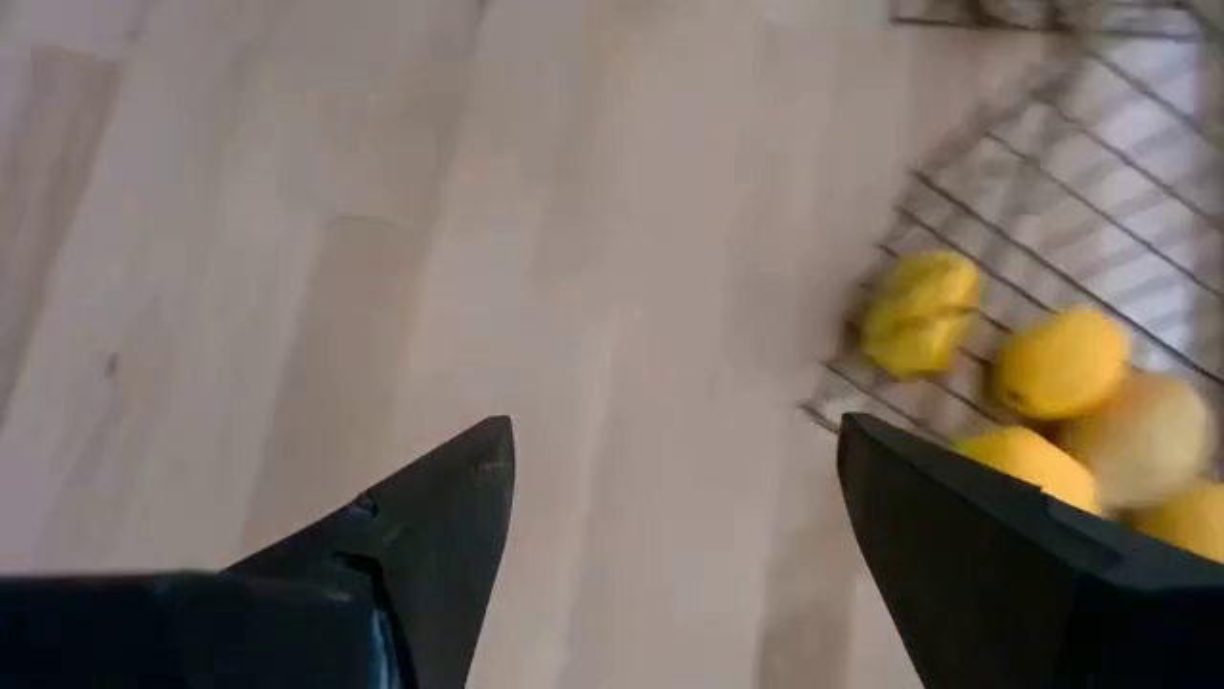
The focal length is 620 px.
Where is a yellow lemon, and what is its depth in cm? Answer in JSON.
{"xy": [924, 303], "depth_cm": 29.3}
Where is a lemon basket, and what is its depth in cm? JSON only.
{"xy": [1068, 192], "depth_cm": 37.3}
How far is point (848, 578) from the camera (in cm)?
30.8
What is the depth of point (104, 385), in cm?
24.9
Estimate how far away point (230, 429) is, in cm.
25.7
